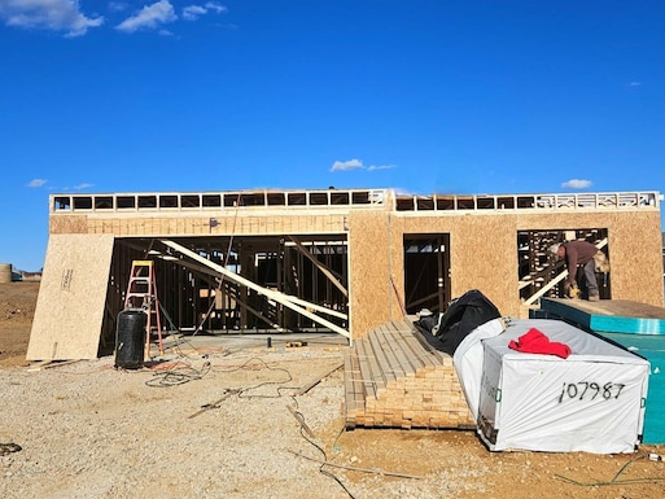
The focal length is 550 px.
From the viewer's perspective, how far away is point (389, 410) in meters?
7.25

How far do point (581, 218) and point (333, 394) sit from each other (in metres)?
10.2

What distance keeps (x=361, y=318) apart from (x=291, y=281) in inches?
226

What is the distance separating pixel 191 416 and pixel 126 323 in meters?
4.83

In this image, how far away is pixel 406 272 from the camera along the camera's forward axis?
23751 millimetres

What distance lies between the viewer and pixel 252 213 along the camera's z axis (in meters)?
16.1

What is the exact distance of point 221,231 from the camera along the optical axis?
15869 mm

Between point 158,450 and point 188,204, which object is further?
point 188,204

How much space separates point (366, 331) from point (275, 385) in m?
5.39

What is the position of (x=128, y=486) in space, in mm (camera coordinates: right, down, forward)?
(-2079, 2426, 5603)

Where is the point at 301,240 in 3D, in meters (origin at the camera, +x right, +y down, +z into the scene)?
(-1.06, -0.30, 18.99)

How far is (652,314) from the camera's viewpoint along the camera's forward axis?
8.37 m

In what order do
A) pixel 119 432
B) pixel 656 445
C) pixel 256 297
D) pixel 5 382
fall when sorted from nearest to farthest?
pixel 656 445, pixel 119 432, pixel 5 382, pixel 256 297

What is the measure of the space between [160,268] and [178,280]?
1.84m

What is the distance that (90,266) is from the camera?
15411 mm

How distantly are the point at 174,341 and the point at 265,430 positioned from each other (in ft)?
34.5

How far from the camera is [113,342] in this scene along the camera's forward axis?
16.6 metres

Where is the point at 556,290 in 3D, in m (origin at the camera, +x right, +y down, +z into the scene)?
(8.64, 1.60, 21.16)

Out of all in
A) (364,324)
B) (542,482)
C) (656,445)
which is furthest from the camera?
(364,324)

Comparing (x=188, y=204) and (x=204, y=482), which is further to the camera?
(x=188, y=204)

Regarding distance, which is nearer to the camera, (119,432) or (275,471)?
(275,471)

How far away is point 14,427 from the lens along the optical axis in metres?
8.00

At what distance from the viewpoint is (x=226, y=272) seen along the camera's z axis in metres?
16.3
